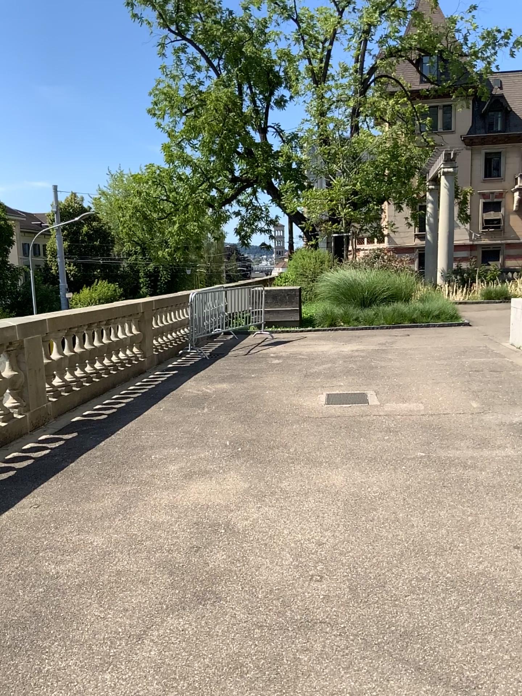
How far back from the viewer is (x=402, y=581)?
2623 millimetres

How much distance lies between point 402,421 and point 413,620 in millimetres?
2593

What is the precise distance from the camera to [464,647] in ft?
7.16

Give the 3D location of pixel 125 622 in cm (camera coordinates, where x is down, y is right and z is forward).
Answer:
(120, -57, 245)

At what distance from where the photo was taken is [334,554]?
2.90 metres

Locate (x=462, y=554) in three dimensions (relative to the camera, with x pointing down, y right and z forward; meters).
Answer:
(1.05, 0.99, 2.83)

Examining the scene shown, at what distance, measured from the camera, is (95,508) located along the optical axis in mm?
3615

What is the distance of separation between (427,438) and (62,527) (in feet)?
8.76

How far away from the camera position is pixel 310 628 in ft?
7.67

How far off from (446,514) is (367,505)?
1.46ft

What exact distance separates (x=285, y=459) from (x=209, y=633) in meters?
2.00

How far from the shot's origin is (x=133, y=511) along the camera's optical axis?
356 cm

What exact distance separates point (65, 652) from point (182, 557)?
0.79 m

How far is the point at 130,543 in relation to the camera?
10.3 ft

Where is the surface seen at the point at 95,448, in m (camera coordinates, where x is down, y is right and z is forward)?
(0.90, -1.37, 4.82)

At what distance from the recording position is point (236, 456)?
4422 mm

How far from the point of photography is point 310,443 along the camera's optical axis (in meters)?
4.56
